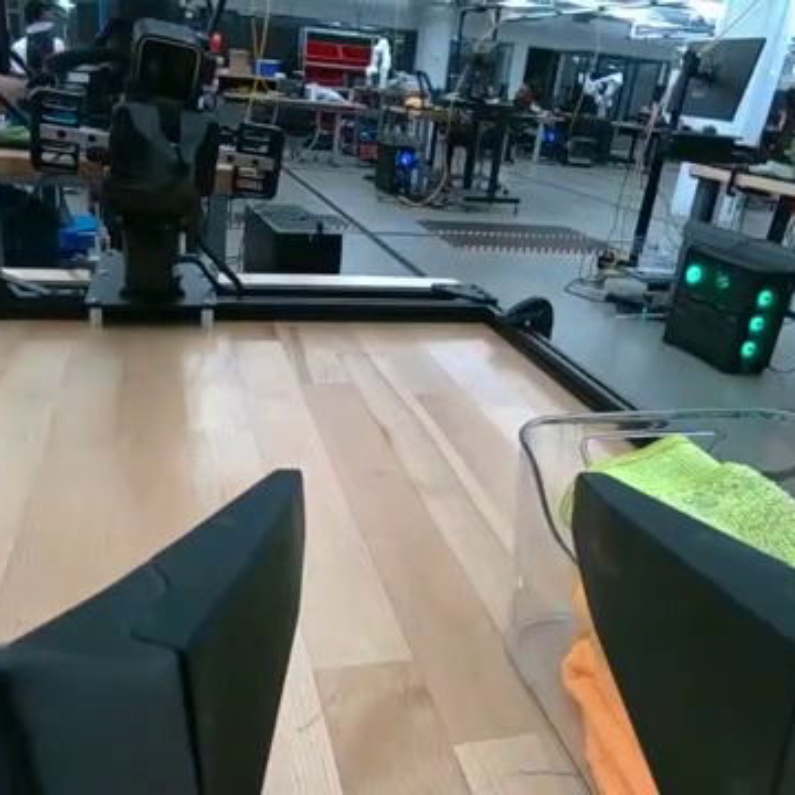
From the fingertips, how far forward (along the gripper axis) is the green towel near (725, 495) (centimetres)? About 15.1 cm
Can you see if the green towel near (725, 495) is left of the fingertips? No
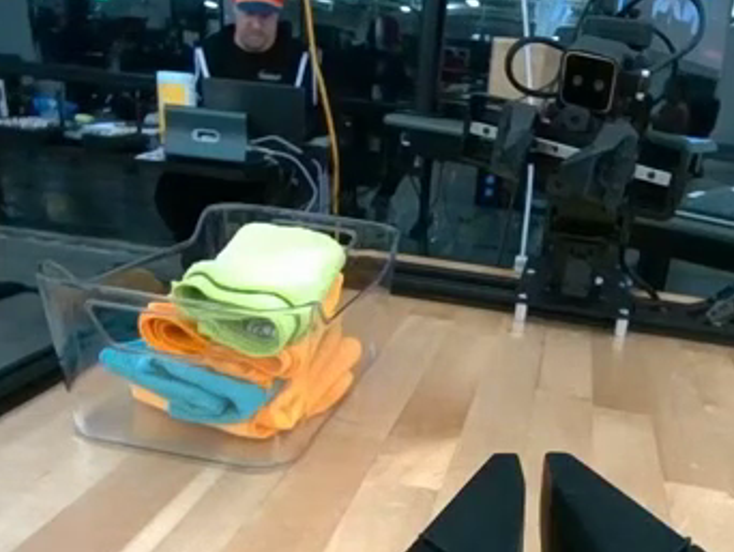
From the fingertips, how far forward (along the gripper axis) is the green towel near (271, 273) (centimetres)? About 33.0 cm
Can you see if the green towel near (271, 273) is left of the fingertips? Yes
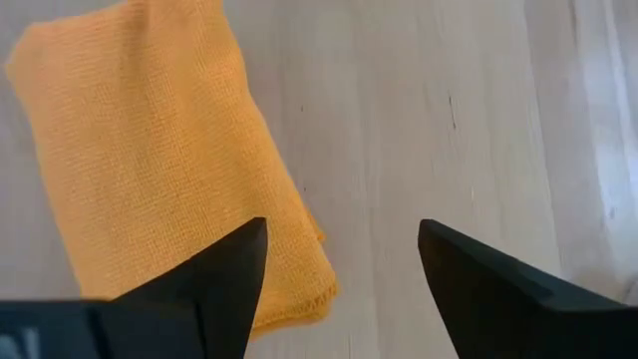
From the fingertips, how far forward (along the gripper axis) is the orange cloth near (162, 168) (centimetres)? About 3.7 cm
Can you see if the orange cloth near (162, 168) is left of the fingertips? Yes
